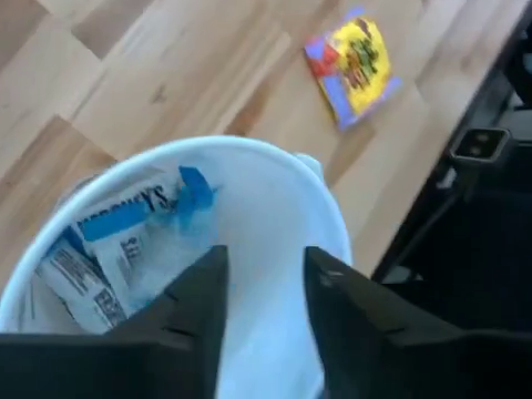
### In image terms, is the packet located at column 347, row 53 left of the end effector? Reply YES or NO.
NO

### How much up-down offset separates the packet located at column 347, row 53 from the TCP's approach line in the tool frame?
up 70 millimeters

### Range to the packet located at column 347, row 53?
287 millimeters

